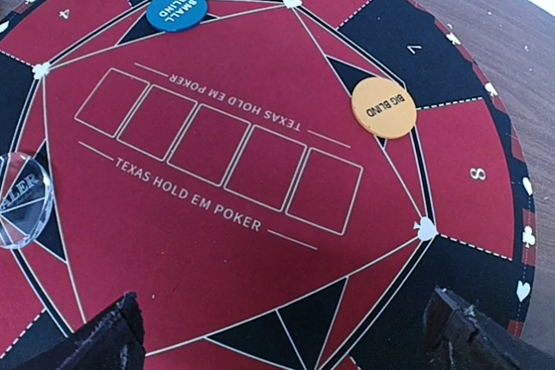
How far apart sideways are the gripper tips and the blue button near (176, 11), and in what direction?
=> Roughly 85 mm to the left for the blue button near (176, 11).
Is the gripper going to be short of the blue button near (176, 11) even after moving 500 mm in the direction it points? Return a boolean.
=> False
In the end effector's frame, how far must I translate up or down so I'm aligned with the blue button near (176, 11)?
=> For the arm to point straight at the blue button near (176, 11), its up/down shift in the end effector's frame is 81 mm up.
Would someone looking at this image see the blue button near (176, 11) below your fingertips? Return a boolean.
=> False.
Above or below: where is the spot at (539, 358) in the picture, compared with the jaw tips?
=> The spot at (539, 358) appears below the jaw tips in the picture.
